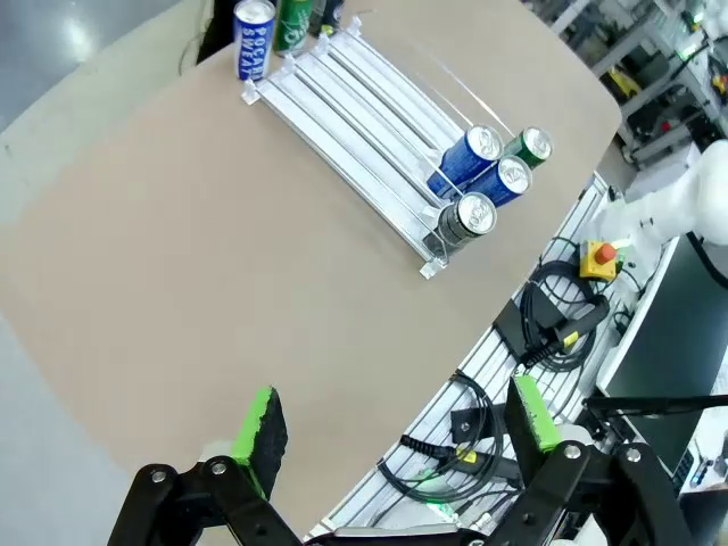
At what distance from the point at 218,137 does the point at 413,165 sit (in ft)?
0.942

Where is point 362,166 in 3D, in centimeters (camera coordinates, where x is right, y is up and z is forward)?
(-0.2, 16.0, 57.5)

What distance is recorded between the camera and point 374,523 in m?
0.612

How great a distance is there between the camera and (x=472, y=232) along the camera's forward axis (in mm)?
471

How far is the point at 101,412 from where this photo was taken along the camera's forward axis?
42.8 cm

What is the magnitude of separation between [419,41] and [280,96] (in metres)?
0.295

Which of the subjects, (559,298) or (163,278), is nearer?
(163,278)

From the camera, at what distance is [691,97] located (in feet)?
5.816

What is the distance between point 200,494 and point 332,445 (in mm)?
439

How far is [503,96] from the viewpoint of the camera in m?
0.690

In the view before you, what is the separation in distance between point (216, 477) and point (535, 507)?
78 millimetres

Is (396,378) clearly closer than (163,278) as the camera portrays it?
No

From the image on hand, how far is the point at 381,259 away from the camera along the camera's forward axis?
564 mm

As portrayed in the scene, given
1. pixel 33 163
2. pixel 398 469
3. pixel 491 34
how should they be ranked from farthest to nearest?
pixel 33 163 → pixel 491 34 → pixel 398 469

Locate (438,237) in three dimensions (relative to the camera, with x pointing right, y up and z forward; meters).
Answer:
(0.095, 0.052, 0.514)

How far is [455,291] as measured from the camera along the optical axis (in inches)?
23.06

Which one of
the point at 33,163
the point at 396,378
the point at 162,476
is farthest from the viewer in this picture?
the point at 33,163

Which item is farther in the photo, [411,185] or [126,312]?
[411,185]

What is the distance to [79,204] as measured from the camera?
0.464 m

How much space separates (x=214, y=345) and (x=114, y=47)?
1.730 meters

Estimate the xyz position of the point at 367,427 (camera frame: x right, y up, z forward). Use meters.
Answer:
(0.006, -0.195, 0.517)

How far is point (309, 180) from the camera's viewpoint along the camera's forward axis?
1.827 ft

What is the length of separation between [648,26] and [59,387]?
2483 mm
